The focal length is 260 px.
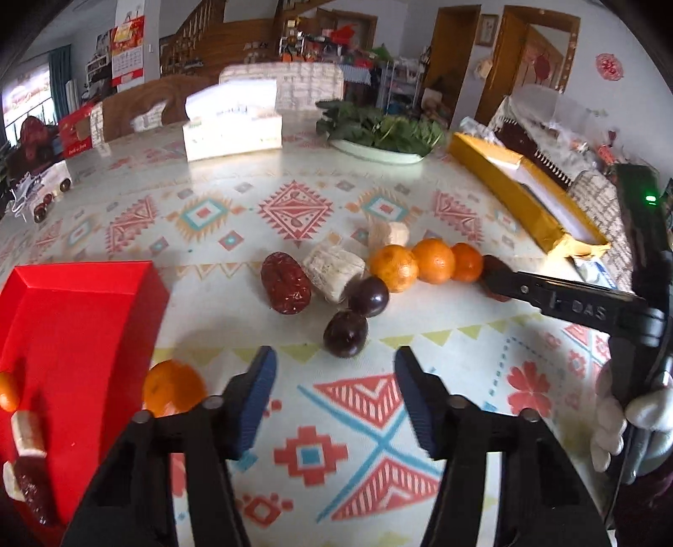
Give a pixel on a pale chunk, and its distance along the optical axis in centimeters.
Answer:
(332, 272), 15.3 centimeters

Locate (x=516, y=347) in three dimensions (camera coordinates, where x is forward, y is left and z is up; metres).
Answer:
(0.165, -0.144, -0.051)

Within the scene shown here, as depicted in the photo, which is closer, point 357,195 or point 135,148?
point 357,195

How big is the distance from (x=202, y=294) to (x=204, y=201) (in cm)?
12.6

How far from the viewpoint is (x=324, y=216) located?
0.774ft

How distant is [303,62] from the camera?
23.70 inches

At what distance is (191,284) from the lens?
170mm

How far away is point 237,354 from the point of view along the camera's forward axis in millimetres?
143

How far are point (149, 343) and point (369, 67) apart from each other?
3.000 m

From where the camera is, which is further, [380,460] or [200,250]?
[200,250]

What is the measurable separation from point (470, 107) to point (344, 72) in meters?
1.406

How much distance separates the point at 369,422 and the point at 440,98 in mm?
3849

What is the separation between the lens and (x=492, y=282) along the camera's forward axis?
0.175m

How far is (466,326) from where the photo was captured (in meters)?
0.174

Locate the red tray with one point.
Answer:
(76, 320)

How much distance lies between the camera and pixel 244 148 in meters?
0.310

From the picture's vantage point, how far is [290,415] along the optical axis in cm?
12.5

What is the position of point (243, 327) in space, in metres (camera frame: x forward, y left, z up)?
(0.155, 0.058, -0.028)

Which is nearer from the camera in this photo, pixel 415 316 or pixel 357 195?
pixel 415 316

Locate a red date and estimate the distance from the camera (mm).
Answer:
[286,288], 150 mm
